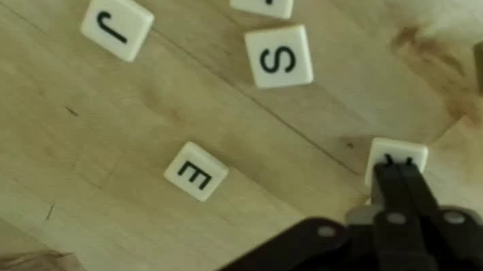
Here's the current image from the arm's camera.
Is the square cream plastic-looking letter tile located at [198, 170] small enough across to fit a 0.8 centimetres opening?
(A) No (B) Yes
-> A
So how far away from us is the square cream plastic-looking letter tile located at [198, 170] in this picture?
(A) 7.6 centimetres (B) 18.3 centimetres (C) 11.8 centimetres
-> B
